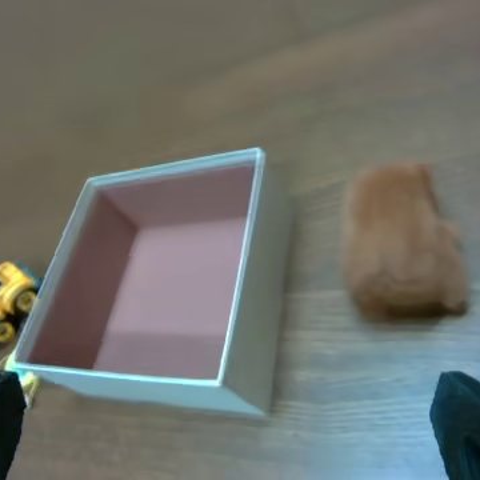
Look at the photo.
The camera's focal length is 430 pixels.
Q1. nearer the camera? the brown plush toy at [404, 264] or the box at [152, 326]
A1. The brown plush toy.

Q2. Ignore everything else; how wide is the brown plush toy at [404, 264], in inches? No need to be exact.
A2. 3 inches.

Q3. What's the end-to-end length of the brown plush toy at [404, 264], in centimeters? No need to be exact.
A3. 11 centimeters.

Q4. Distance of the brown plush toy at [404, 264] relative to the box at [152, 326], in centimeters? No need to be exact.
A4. 24 centimeters.

